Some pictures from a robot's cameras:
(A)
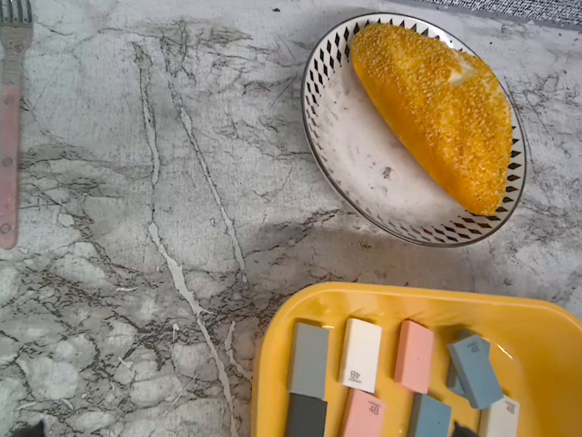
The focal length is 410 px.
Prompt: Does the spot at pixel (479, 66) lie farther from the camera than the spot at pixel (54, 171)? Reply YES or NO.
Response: YES.

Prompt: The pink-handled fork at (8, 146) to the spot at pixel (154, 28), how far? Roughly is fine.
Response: Around 15 cm.

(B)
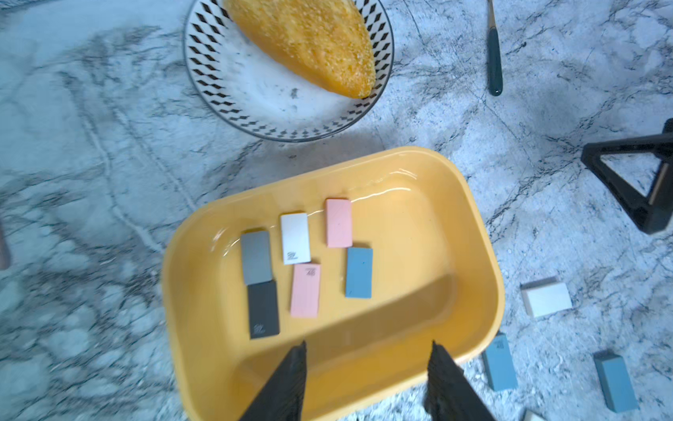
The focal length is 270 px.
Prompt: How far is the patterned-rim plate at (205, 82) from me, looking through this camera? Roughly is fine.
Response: Around 26 cm.

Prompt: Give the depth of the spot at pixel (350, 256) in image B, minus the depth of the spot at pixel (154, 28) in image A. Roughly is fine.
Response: -8 cm.

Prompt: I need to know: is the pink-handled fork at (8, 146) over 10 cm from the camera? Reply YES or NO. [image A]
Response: YES.

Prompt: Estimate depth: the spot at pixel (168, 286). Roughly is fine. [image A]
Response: Around 28 cm.

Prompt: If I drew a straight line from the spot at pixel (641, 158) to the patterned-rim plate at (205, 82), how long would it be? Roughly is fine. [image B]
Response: Around 49 cm.

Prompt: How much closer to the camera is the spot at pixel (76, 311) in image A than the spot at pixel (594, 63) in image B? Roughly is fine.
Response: 4 cm.

